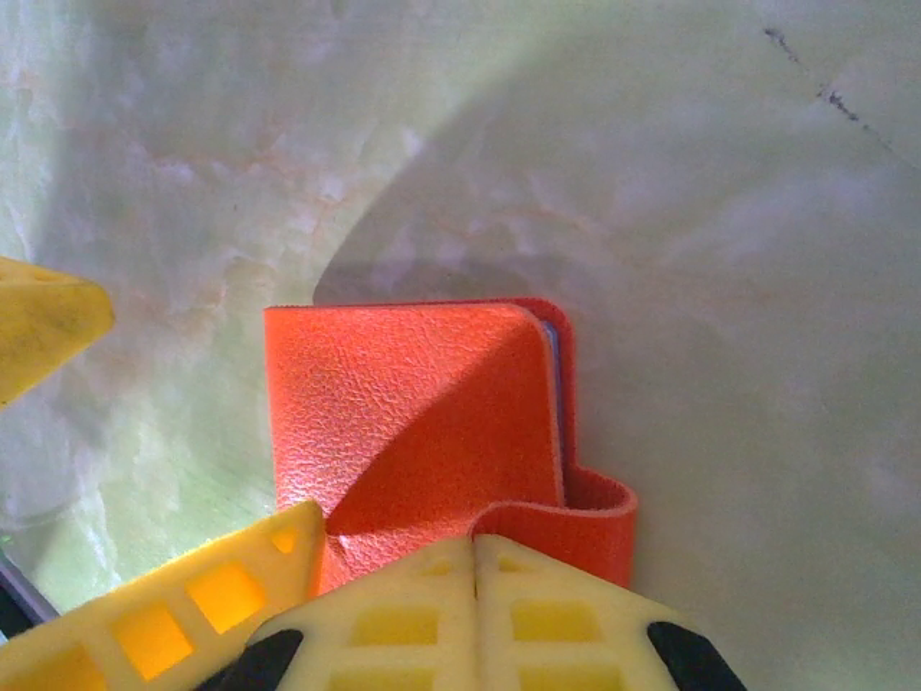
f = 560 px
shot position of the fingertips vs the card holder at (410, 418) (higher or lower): lower
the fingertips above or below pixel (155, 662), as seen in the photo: above
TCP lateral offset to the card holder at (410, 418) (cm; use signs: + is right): -1
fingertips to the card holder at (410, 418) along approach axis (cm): 2
